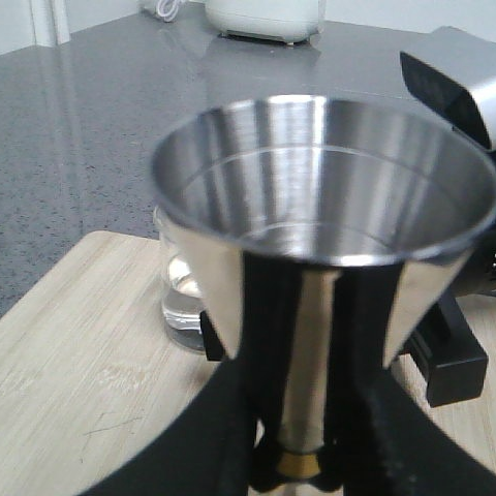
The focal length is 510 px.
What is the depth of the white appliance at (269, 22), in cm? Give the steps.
True size: about 19.7 cm
Edges: (210, 22), (322, 22)
Size in pixels = 322 - 210 = 112 px
Depth = focal length * true size / size in pixels = 510 * 19.7 / 112 = 89.7 cm
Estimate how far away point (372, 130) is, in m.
0.10
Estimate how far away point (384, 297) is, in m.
0.07
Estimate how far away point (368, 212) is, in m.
0.11
